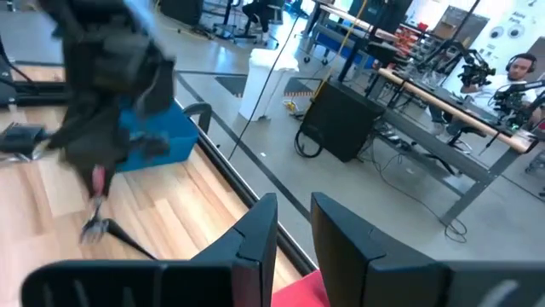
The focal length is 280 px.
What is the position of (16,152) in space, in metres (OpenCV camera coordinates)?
(-0.290, -0.003, 0.312)

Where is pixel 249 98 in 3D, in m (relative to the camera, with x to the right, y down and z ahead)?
(-0.194, -0.514, 2.508)

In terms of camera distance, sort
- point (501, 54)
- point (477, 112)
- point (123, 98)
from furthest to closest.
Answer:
point (501, 54) → point (477, 112) → point (123, 98)

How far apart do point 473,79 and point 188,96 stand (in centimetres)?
272.4

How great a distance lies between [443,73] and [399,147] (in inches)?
36.35

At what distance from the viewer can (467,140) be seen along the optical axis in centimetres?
294.0

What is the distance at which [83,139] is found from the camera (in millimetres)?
297

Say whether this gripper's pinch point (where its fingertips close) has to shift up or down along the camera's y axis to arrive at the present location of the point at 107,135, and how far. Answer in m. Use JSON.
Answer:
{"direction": "up", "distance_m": 0.041}

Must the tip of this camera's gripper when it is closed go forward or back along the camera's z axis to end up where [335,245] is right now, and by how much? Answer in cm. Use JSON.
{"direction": "back", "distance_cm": 2.8}

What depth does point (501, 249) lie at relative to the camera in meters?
2.292

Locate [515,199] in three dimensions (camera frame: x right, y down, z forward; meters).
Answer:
(2.899, 0.519, 3.228)

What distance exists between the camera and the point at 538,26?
374.0 centimetres

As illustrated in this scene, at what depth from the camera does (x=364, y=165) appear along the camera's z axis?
266.6cm

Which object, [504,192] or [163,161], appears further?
[504,192]

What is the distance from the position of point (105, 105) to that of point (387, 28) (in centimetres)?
289.5

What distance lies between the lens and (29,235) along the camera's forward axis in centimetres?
36.6

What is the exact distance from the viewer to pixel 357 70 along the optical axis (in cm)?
355.6

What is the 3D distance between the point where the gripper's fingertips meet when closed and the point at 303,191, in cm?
197.0

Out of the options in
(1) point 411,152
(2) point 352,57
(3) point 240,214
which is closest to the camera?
(3) point 240,214

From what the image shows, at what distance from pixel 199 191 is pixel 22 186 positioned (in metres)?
0.270

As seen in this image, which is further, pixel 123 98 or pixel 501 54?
pixel 501 54

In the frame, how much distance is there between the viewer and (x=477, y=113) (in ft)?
7.145

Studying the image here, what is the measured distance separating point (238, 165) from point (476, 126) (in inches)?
69.99

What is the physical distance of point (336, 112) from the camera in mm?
2433

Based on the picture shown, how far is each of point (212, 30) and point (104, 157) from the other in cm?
459.1

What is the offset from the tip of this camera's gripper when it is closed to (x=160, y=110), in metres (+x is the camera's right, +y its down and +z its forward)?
(-0.137, -0.070, 0.207)

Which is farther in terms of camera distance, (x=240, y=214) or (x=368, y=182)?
(x=368, y=182)
